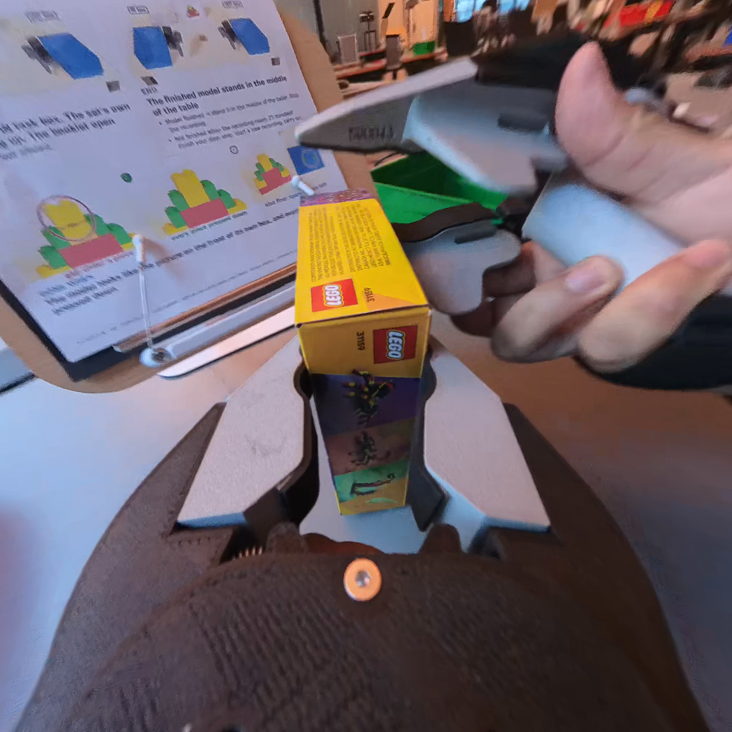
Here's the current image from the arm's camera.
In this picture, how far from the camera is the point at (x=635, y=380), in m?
roughly 0.117 m
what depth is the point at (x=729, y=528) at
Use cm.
roughly 17.7 cm
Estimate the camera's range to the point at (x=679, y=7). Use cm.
roughly 342.7 cm
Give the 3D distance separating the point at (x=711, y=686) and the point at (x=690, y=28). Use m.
roughly 6.322 m
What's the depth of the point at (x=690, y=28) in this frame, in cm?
roughly 350.6 cm
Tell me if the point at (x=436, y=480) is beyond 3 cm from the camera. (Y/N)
Y
